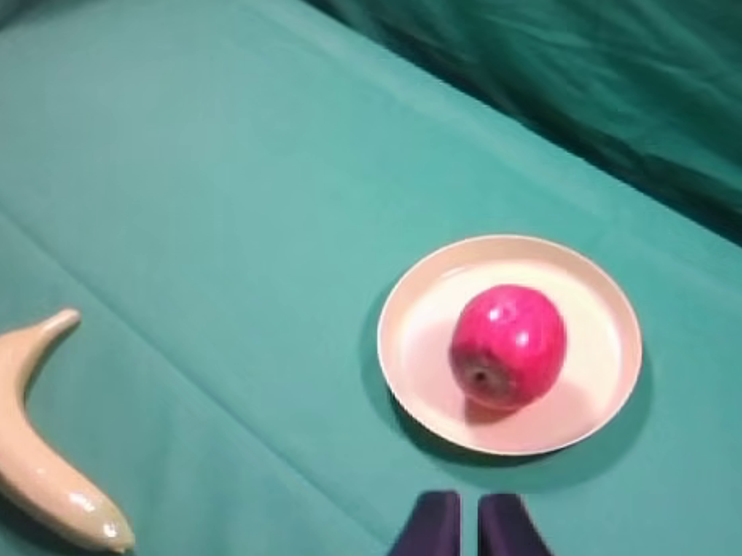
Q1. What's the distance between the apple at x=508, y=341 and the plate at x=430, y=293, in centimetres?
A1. 12.5 cm

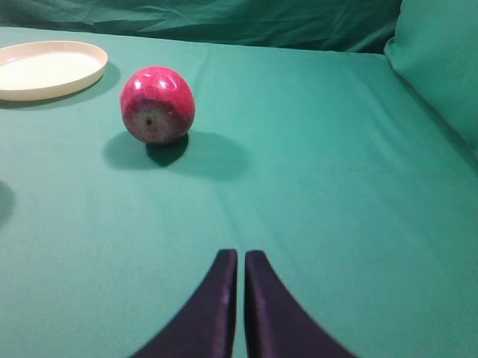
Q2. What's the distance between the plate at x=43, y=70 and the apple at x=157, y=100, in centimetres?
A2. 29.4 cm

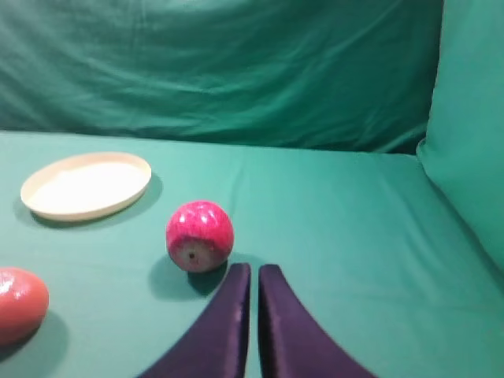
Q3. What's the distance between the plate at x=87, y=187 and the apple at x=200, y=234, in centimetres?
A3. 29.1 cm

